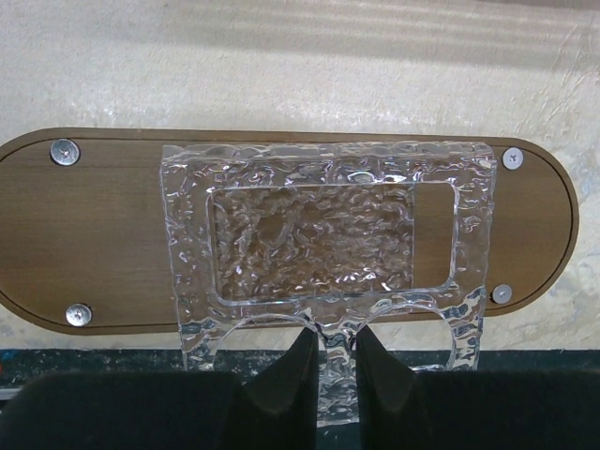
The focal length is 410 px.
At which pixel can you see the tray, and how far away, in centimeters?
(24, 225), 20.1 centimeters

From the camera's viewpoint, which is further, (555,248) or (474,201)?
(555,248)

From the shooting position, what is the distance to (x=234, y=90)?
0.218 meters

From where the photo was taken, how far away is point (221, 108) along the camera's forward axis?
219 mm

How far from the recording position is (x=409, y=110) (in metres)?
0.223

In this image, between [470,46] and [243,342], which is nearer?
[470,46]

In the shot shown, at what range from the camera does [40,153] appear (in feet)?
0.640

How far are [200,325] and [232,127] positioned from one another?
0.398 ft

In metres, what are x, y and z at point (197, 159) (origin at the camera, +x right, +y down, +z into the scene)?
(-0.029, -0.019, 0.122)

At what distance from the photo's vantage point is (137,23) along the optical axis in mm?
210

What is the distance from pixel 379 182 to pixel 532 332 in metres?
0.203

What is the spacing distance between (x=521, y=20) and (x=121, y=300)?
0.857ft

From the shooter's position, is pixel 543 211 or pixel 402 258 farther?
pixel 543 211

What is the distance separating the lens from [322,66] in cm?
21.7

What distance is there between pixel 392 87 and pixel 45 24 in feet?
0.570

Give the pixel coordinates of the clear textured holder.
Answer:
(329, 230)

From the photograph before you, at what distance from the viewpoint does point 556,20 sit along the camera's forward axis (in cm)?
21.6

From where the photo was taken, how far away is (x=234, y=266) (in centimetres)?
12.9

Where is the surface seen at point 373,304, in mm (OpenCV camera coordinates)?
(25, 26, 133)
